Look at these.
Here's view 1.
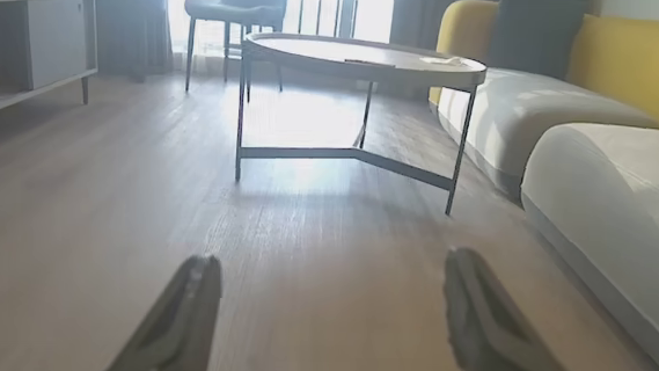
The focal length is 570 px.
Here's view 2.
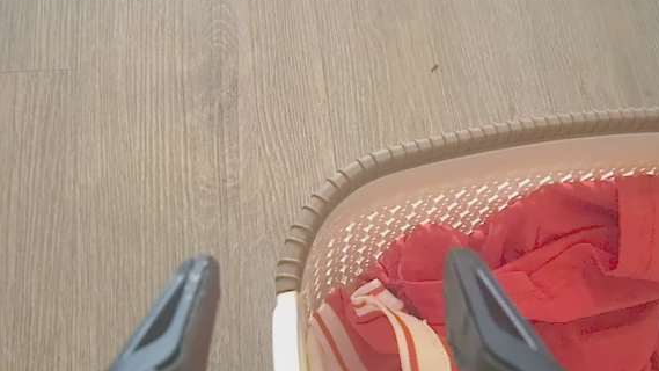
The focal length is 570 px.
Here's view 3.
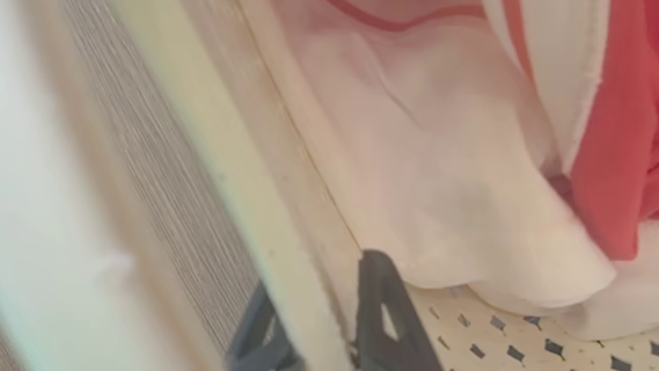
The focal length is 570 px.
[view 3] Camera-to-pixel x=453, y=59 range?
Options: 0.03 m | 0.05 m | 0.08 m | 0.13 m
0.13 m
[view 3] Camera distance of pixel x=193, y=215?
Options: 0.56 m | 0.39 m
0.39 m
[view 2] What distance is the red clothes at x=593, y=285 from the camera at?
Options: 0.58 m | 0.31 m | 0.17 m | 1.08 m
0.31 m
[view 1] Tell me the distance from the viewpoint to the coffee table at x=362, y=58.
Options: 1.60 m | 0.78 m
1.60 m
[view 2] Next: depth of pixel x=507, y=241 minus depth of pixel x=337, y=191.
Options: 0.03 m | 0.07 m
0.07 m
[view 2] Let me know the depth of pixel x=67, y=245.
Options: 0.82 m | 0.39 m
0.39 m
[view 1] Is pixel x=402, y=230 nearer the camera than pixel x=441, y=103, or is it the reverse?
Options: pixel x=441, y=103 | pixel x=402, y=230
pixel x=402, y=230
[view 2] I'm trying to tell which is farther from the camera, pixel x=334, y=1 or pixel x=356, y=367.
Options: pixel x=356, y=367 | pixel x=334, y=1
pixel x=334, y=1
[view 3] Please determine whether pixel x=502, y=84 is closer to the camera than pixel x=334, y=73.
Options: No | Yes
Yes
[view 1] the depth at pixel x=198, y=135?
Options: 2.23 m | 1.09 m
2.23 m
